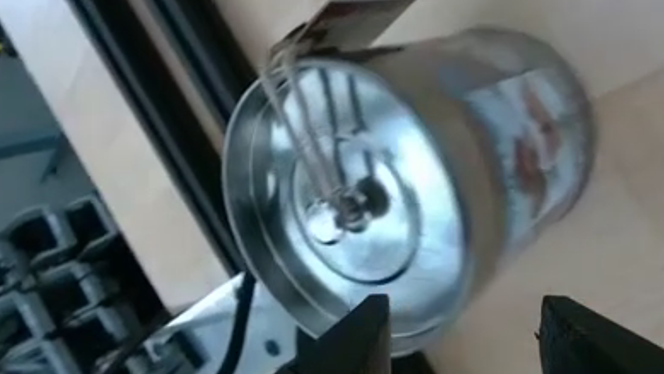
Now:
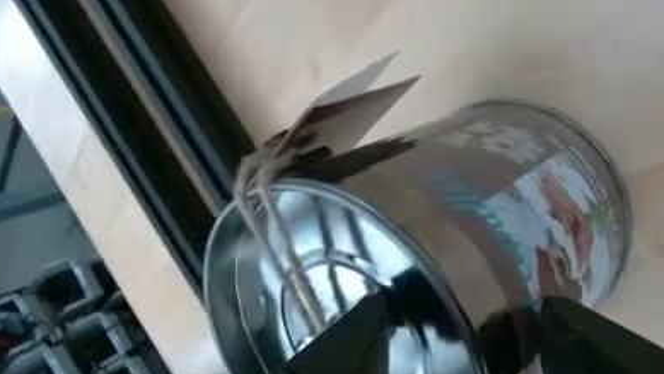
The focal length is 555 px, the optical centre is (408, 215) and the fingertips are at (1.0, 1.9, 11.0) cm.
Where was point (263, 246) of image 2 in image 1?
[282, 118]
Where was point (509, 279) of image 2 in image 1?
[490, 154]
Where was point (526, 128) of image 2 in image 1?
[511, 46]
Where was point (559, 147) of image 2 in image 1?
[538, 65]
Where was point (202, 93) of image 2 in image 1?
[205, 15]
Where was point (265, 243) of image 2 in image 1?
[284, 115]
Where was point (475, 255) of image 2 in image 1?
[465, 131]
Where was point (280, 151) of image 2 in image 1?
[300, 39]
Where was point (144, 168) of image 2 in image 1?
[144, 87]
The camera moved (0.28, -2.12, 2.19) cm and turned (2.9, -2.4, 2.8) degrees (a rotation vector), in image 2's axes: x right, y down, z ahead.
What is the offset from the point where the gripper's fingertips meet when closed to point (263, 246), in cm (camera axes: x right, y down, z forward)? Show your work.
Same point in image 1: (282, 118)
Lens distortion: small
Corrected for the turn = (282, 118) rotated by (-2.9, 2.4, -2.8) degrees = (303, 153)
Shift in y = 153 - 246 = -93 px
Pixels from centre = 153 - 215 = -62 px
Depth = (focal length * move down - pixels from centre * move ahead) / shift = (555 * (-2.12) - (-62) * 2.19) / (-93) = (-1176.6 - (-135.78)) / (-93) = -1040.82 / (-93) = 11.2 cm
Right of the camera = (x - centre x) * depth / focal length = (263 - 408) * 11.2 / 555 = -2.9 cm
Down from the camera = (y - centre y) * depth / focal length = (246 - 215) * 11.2 / 555 = 0.6 cm
From the fingertips = (right, down, depth) - fingertips = (-2.9, 0.6, 11.2) - (1.0, 1.9, 11.0) = (-3.9, -1.3, 0.2) cm
Between the fingers? maybe
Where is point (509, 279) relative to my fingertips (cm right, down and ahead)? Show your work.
Same point in image 1: (490, 154)
Lens distortion: small
Corrected for the turn = (490, 154) rotated by (-2.9, 2.4, -2.8) degrees = (511, 177)
Shift in y = 177 - 279 = -102 px
Pixels from centre = 177 - 215 = -38 px
Depth = (focal length * move down - pixels from centre * move ahead) / shift = (555 * (-2.12) - (-38) * 2.19) / (-102) = (-1176.6 - (-83.22)) / (-102) = -1093.38 / (-102) = 10.7 cm
Right of the camera = (x - centre x) * depth / focal length = (509 - 408) * 10.7 / 555 = 1.9 cm
Down from the camera = (y - centre y) * depth / focal length = (279 - 215) * 10.7 / 555 = 1.2 cm
From the fingertips = (right, down, depth) - fingertips = (1.9, 1.2, 10.7) - (1.0, 1.9, 11.0) = (0.9, -0.7, -0.3) cm
Between the fingers? yes
